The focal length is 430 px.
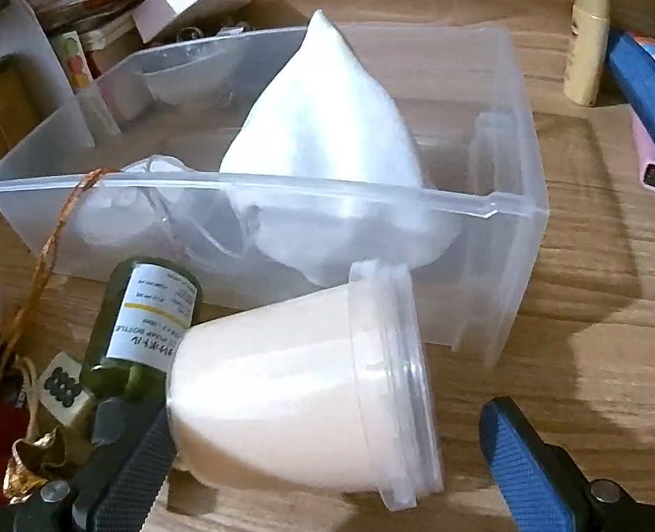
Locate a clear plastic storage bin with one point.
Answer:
(515,219)

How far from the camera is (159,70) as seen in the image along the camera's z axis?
0.28 m

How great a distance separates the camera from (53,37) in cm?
26.3

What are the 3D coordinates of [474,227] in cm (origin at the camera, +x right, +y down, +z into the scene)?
(3.8, -1.0, 10.6)

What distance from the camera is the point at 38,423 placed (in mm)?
138

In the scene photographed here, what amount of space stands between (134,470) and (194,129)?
0.29 metres

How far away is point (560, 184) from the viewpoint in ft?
0.72

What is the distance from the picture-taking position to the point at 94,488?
6.6 centimetres

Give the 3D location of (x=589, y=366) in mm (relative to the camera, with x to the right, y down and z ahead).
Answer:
(103, 38, 143)

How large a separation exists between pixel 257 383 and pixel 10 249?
27.0 cm

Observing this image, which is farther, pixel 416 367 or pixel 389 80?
pixel 389 80

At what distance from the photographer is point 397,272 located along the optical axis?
102mm

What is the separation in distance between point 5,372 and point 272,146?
166 mm

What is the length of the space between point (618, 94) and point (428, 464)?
368 mm

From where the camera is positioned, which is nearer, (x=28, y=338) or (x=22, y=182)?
(x=22, y=182)

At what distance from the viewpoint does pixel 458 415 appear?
0.14 meters

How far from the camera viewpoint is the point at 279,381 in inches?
3.63

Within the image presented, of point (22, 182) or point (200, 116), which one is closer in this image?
point (22, 182)
